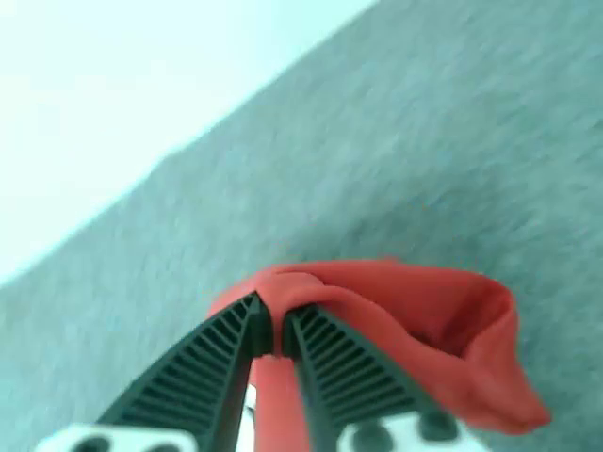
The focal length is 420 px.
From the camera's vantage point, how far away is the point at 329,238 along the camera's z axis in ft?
1.293

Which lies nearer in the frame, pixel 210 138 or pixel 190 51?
pixel 190 51

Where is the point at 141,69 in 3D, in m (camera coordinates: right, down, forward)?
(-0.156, -0.156, 0.422)

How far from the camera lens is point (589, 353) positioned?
0.290 metres

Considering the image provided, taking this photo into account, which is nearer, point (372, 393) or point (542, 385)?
point (372, 393)

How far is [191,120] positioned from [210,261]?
169mm

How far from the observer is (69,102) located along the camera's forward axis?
1.366 feet

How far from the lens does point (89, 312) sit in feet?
1.558

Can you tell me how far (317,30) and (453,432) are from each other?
47.4cm

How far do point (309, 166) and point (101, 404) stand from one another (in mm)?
317

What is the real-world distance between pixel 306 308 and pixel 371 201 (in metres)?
0.279

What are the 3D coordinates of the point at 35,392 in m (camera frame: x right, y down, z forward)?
(-0.289, 0.181, 0.465)

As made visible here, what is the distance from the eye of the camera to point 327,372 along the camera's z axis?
0.095 m

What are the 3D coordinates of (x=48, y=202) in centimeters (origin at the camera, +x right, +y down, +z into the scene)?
(-28.8, -2.7, 48.9)

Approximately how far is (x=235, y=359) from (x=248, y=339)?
0.014 metres

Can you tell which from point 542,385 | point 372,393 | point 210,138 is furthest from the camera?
point 210,138

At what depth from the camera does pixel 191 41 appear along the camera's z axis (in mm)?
424

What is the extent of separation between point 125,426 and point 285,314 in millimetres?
53

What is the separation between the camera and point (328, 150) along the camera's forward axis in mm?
428

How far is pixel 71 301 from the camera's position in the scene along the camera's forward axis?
19.34 inches

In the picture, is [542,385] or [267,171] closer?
[542,385]

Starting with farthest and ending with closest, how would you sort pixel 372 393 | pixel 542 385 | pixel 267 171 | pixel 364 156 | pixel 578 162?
1. pixel 267 171
2. pixel 364 156
3. pixel 578 162
4. pixel 542 385
5. pixel 372 393

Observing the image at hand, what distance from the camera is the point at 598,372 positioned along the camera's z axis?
0.284 m
